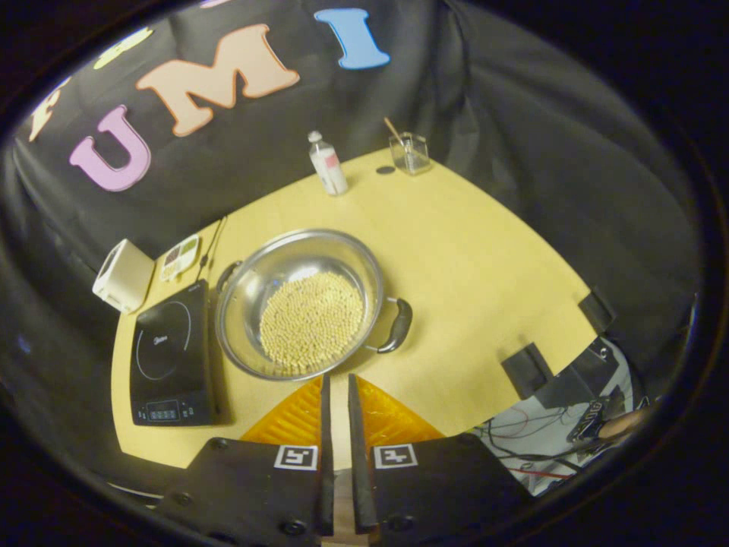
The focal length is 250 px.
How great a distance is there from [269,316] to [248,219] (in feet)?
1.283

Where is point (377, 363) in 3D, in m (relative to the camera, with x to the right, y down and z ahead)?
(0.021, 0.137, 0.307)

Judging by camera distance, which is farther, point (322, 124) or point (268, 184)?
point (268, 184)

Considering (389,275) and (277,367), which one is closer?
(277,367)

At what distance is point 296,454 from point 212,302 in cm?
50.6

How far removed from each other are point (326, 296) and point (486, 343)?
0.261m

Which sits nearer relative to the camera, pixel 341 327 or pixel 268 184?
pixel 341 327

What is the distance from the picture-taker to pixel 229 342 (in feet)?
1.004

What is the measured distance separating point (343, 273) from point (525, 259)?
319mm

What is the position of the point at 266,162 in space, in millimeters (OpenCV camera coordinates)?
(-272, -369, 598)

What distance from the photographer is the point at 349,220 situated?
50.7 centimetres

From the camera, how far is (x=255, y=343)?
0.353 metres

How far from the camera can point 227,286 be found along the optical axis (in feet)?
1.158

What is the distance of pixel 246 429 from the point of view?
268mm

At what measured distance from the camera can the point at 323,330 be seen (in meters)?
0.356

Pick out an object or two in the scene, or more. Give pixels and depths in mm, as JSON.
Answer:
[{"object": "pot", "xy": [300, 304], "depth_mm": 396}]

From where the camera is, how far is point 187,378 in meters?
0.291

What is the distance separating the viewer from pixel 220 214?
2.163ft
